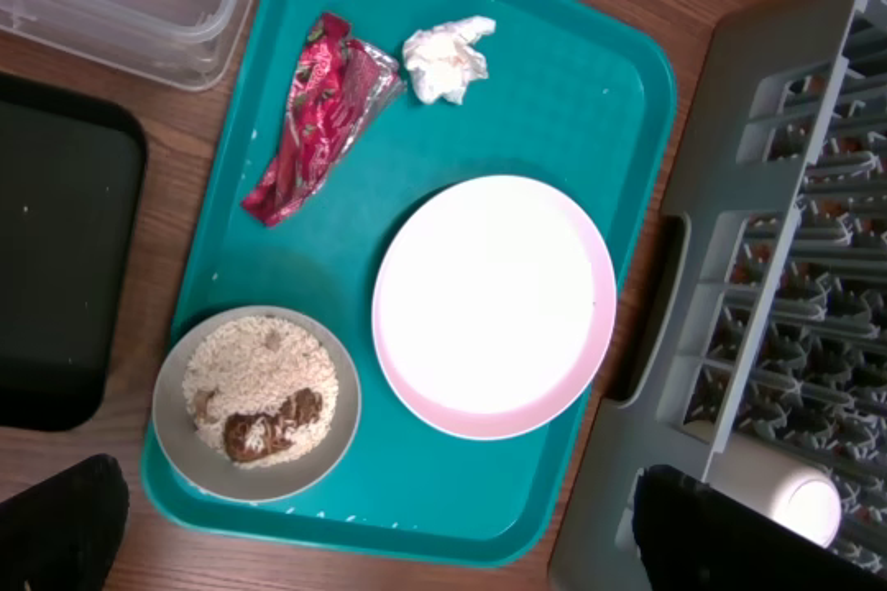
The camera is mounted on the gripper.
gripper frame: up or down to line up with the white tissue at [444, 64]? up
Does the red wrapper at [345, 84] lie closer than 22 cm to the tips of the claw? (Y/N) N
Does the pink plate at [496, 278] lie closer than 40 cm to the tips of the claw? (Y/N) Y
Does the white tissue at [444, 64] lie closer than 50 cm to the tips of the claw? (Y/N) Y
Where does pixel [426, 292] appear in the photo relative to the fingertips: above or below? above
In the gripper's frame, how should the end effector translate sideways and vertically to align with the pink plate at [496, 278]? right: 8.2 cm / down: 8.6 cm
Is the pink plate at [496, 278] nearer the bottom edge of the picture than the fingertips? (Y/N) N
